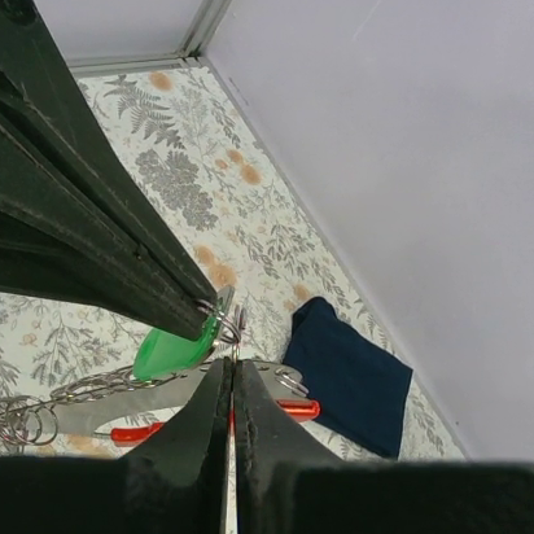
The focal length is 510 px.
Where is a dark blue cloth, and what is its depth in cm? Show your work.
Position in the image: (359, 384)
Edges: (292, 336), (402, 425)
Span in the image = √((402 - 292)² + (425 - 336)²) = 141 px
Real span ≈ 21.9 cm
Distance from the camera = focal length · real span / span in the image = 510 · 21.9 / 141 = 79.2 cm
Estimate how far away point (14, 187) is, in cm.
9.6
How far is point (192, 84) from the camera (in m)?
0.876
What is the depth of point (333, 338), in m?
0.746
